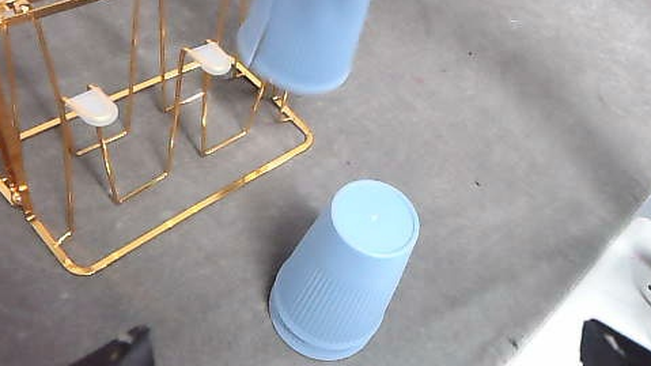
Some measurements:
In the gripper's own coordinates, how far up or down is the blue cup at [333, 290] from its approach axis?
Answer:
Down: 12.1 centimeters.
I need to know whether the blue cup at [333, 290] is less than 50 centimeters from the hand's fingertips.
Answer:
Yes.
